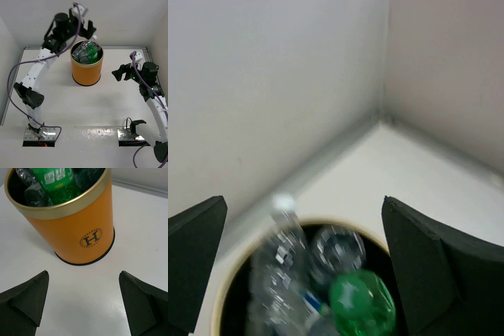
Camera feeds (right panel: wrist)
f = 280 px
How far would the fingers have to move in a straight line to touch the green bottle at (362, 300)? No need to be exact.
18 cm.
